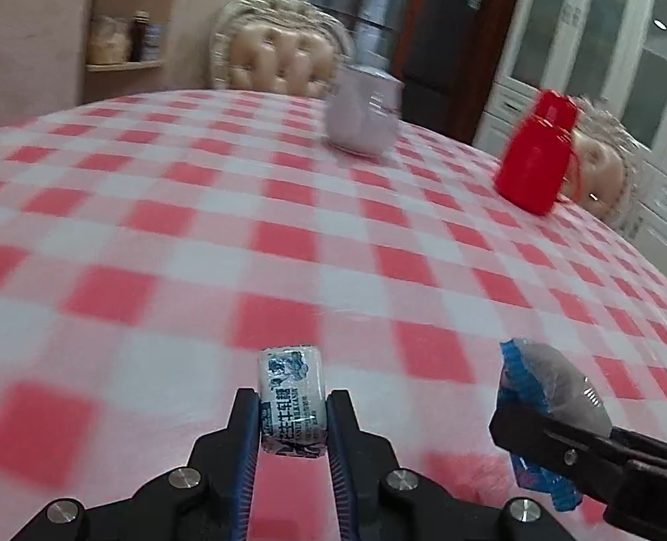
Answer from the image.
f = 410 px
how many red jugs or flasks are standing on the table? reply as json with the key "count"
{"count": 1}
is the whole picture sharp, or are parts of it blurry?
parts of it are blurry, including much of the checked pattern on the table.
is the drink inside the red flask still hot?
can't tell, since a photo doesn't show the temperature of what's inside.
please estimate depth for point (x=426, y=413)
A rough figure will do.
22cm
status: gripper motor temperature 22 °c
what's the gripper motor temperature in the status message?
the gripper motor is at 22 °c.
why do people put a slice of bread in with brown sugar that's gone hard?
the sugar soaks up moisture from the bread and gets soft again.
